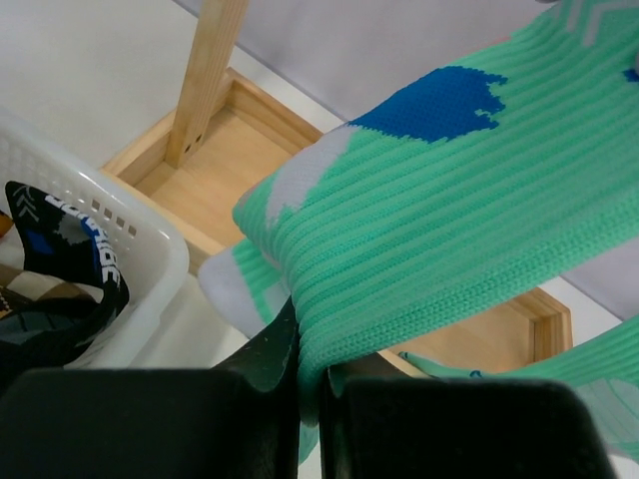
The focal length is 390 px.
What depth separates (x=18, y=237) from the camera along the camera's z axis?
305 mm

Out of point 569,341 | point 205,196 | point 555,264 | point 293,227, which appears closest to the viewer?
point 555,264

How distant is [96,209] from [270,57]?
17.33 inches

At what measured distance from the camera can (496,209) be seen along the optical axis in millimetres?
90

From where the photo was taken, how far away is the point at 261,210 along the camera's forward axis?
0.126 metres

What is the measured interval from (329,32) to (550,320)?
1.696 feet

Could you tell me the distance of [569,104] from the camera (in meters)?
0.092

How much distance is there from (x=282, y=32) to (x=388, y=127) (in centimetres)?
55.9

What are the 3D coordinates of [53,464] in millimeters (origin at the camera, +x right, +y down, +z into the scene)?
(-20, 17, 29)

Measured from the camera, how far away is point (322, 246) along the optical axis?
0.101m

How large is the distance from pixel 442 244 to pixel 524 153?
29 mm

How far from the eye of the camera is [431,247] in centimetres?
9.2

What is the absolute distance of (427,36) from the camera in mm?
516

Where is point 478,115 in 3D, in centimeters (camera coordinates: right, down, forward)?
(4.1, -3.3, 10.0)

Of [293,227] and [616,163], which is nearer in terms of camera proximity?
[616,163]

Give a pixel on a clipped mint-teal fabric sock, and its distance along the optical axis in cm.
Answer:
[430,229], 9.4 cm

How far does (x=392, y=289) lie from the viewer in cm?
9.0

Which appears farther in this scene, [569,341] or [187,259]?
[569,341]
